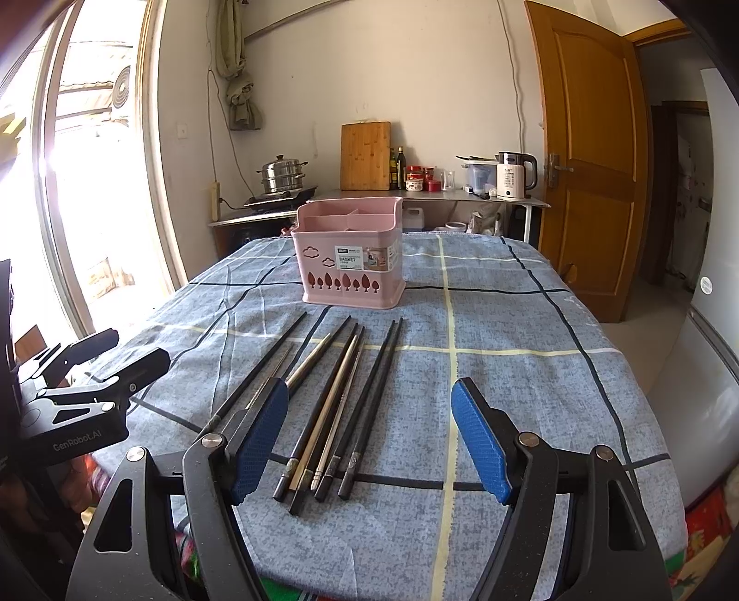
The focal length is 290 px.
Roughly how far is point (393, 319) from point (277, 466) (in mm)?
229

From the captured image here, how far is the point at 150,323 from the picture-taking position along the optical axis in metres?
0.40

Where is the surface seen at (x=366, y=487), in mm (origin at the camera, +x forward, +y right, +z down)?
(172, -1, 124)

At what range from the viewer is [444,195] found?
1292mm

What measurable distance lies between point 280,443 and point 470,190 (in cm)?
156.4

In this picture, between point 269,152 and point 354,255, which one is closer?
point 354,255

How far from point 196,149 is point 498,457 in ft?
5.89

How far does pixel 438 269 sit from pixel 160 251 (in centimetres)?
146.7

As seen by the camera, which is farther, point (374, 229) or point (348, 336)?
point (374, 229)

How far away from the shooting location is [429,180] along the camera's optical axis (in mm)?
1524

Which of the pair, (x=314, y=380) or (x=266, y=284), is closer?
(x=314, y=380)

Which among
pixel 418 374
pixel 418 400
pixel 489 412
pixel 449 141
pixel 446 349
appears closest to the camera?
pixel 489 412

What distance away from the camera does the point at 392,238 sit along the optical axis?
0.36m

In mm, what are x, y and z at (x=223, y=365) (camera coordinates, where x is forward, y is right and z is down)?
(298, -168, 64)

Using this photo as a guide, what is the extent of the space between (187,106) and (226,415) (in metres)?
1.71

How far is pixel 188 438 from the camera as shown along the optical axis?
0.21 meters

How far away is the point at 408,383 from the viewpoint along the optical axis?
26.2 cm

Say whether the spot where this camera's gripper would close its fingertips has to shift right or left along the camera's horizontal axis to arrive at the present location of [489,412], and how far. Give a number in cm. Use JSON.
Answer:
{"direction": "right", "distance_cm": 4.1}

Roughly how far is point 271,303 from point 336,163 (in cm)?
152.4

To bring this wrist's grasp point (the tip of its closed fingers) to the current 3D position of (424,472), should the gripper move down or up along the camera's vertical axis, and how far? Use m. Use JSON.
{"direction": "down", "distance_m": 0.080}

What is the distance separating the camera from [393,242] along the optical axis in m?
0.36

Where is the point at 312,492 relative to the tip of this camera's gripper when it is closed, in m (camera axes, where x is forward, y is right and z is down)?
(0.040, -0.040, 0.093)

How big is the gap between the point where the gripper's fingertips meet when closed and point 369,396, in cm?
13.0

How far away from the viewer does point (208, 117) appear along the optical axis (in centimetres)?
120.0

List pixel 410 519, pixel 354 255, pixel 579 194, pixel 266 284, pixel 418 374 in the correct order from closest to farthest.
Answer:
pixel 410 519, pixel 418 374, pixel 354 255, pixel 266 284, pixel 579 194

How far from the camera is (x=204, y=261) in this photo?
145.5cm

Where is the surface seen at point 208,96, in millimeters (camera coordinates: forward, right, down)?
(1140, -956, -1282)
